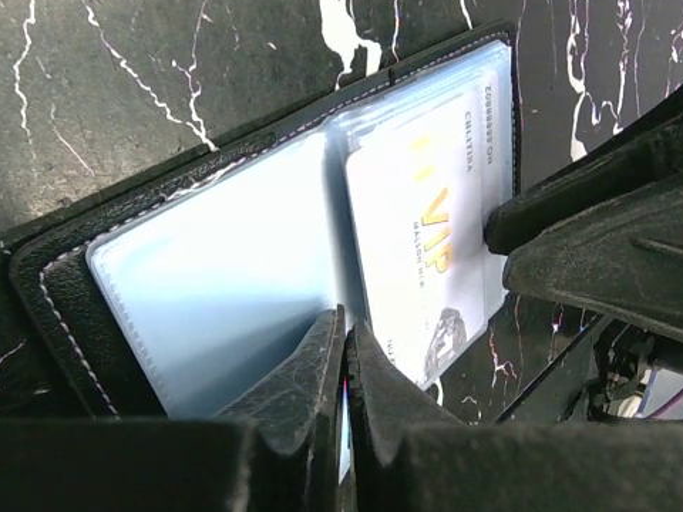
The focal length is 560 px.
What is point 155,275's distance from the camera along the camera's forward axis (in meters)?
0.110

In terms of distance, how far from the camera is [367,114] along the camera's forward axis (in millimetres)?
143

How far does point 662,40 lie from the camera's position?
0.298 meters

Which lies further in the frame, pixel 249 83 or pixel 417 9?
pixel 417 9

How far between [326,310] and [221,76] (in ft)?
0.210

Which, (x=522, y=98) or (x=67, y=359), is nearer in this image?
(x=67, y=359)

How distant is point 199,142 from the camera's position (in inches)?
4.52

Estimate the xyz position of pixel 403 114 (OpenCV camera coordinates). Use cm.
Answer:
(1.7, -3.8, 14.9)

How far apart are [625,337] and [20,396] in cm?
34.9

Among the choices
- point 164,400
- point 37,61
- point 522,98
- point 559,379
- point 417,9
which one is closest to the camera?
point 37,61

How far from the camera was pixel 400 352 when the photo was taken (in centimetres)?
17.2

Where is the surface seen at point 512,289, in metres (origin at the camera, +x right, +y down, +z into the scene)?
(0.049, 0.010, 0.159)

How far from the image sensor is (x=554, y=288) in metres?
0.157

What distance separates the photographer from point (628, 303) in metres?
0.158

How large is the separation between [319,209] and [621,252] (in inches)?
3.28

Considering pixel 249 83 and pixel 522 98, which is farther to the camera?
pixel 522 98

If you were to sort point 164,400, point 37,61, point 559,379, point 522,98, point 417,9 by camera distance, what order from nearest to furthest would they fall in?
point 37,61 < point 164,400 < point 417,9 < point 522,98 < point 559,379

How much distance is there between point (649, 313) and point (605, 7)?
0.151 m

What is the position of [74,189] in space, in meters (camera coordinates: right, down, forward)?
(-0.047, -0.012, 0.099)

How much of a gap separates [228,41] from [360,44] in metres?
0.040

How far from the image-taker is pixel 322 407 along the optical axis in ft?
0.285

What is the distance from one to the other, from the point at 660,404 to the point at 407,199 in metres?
0.406

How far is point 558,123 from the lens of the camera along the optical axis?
23.0 centimetres
